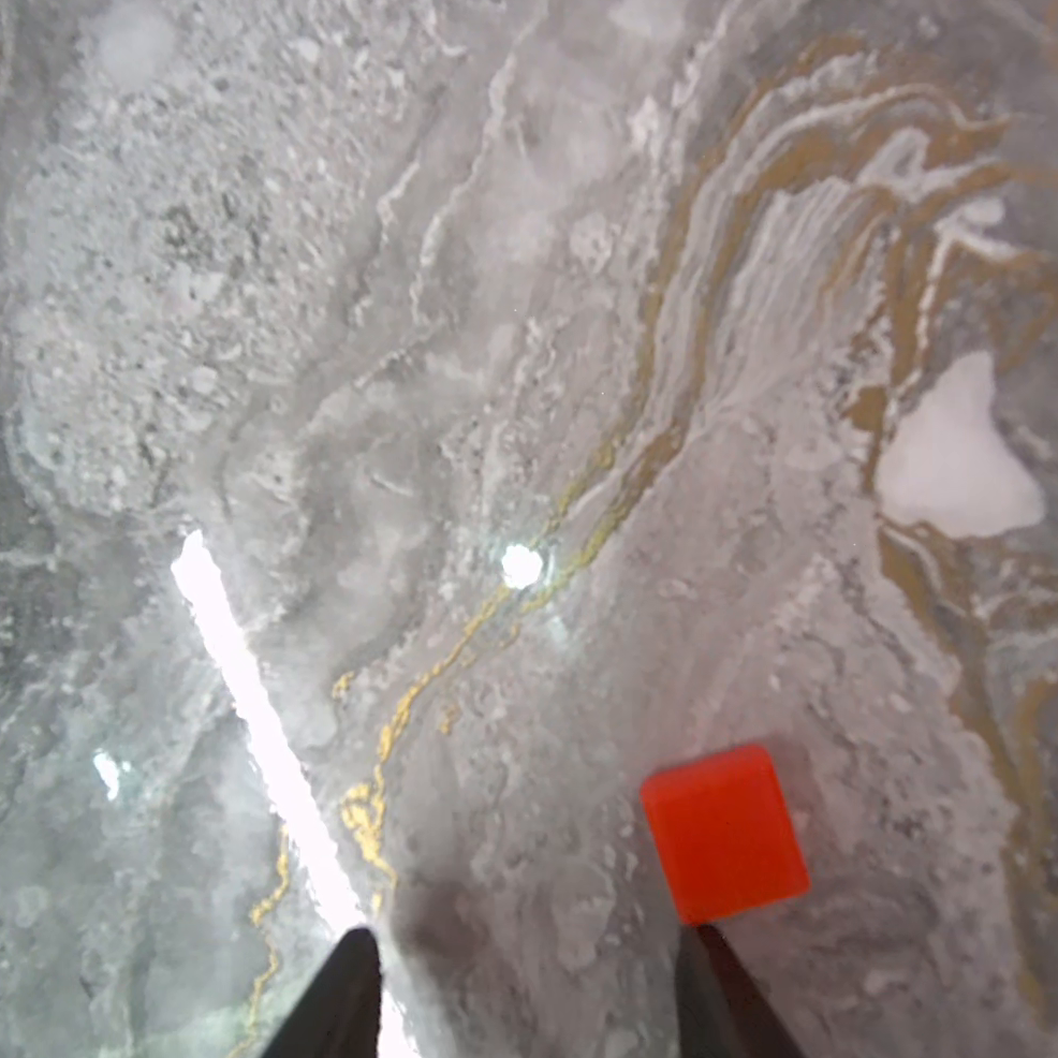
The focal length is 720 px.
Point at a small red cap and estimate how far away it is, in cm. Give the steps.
Position in the image: (709, 802)
Edges: (659, 854), (788, 814)
Size in pixels = √((788 - 659)² + (854 - 814)²) = 135 px
Physical size ≈ 1.7 cm
Depth = focal length × physical size / size in pixels = 720 × 1.7 / 135 = 9.1 cm
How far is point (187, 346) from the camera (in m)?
0.105
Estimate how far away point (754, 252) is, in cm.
9.3
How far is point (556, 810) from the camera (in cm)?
10.0
